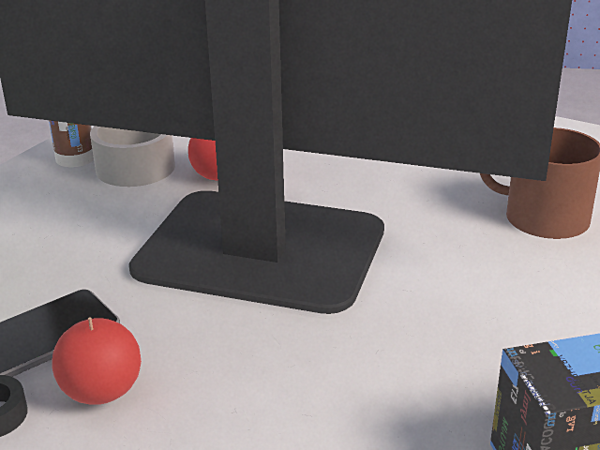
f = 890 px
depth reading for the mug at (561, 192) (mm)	858
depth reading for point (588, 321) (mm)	771
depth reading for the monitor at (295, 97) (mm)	775
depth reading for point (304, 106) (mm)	777
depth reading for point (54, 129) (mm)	1014
